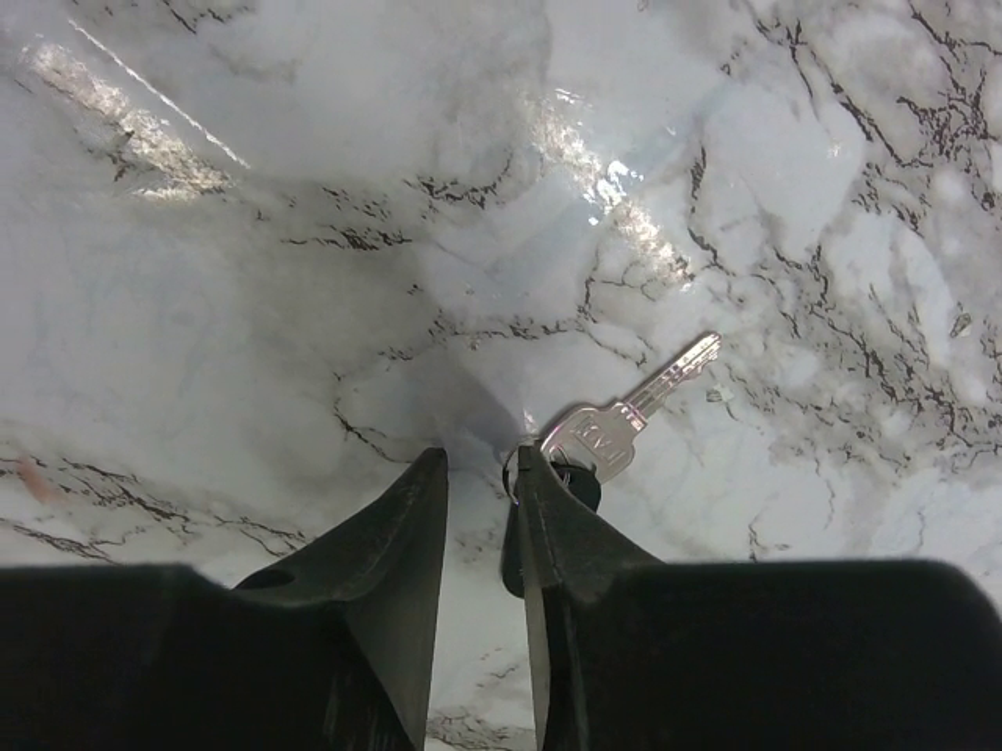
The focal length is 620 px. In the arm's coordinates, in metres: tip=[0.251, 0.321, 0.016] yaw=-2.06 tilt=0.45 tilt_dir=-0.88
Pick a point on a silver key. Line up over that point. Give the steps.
Silver key: at (627, 420)
Spot straight below the gripper: (477, 449)
Error right in the image ≈ 0.038 m
Error up in the image ≈ 0.005 m
Image right, in the arm's axes = (cos(yaw), sin(yaw)) = (cos(-2.06), sin(-2.06)) = (-0.470, -0.883)
Image up, in the arm's axes = (-sin(yaw), cos(yaw)) = (0.883, -0.470)
Move = error right * image right + error up * image up = 0.038 * (-0.470, -0.883) + 0.005 * (0.883, -0.470) = (-0.013, -0.036) m
New position = tip + move = (0.251, 0.321) + (-0.013, -0.036) = (0.238, 0.285) m
Length of the move = sqrt((-0.013)^2 + (-0.036)^2) = 0.038 m
Lined up already (within 0.02 m)? 0.038 >= 0.02, so no
